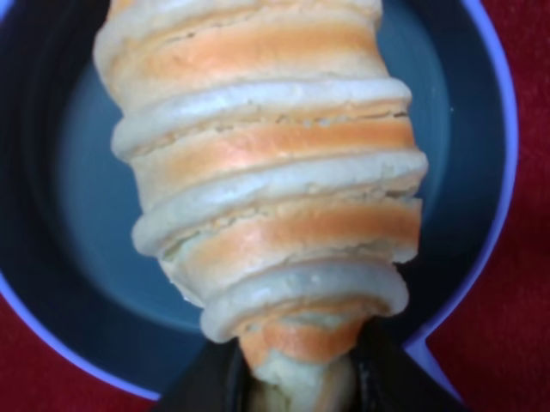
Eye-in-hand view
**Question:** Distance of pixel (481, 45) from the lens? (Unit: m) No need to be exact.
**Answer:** 0.14 metres.

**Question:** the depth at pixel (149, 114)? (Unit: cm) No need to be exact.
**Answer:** 9 centimetres.

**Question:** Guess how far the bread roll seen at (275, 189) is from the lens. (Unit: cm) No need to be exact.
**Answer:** 8 centimetres.

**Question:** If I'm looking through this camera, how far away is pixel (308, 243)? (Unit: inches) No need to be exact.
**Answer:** 3 inches.

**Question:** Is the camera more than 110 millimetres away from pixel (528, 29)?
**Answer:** Yes.

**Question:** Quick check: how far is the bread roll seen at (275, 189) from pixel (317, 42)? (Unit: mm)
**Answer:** 28 millimetres.

